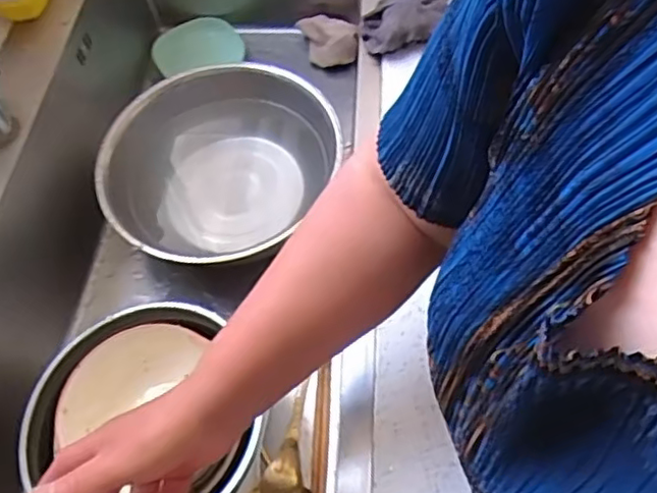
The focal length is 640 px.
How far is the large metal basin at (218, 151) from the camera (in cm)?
79.4
